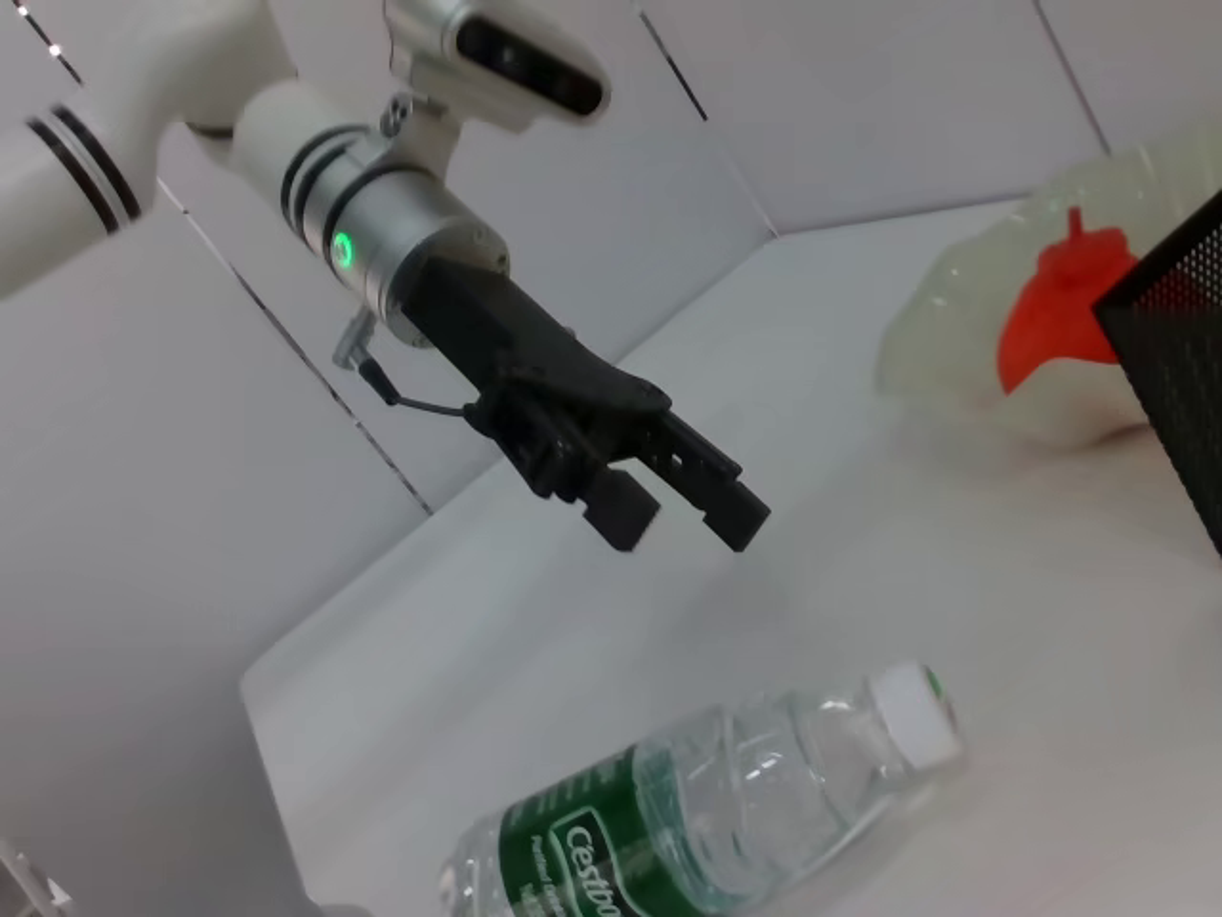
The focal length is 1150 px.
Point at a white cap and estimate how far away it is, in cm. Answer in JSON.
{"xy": [913, 707], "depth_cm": 35.2}
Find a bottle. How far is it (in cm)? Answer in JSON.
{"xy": [732, 803], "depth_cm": 35.8}
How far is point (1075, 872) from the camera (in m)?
0.319
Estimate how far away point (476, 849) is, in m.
0.371
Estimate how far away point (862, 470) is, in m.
0.583
